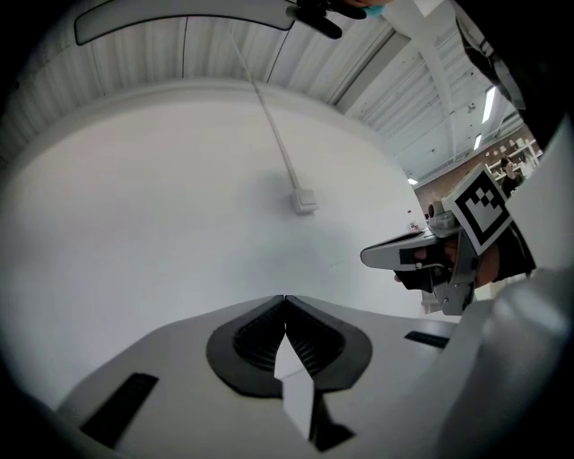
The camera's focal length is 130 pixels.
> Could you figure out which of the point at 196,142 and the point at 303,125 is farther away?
The point at 303,125
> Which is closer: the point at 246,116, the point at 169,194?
The point at 169,194
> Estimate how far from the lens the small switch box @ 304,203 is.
~48.1cm
